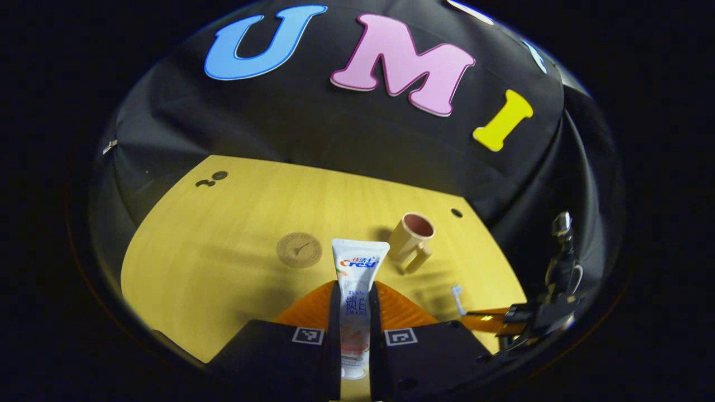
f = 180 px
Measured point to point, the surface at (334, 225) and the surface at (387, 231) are 13.8cm apart.
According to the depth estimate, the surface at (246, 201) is 38.8cm from the camera.
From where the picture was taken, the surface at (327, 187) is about 53.8cm away.
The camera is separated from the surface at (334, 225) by 41.9cm.
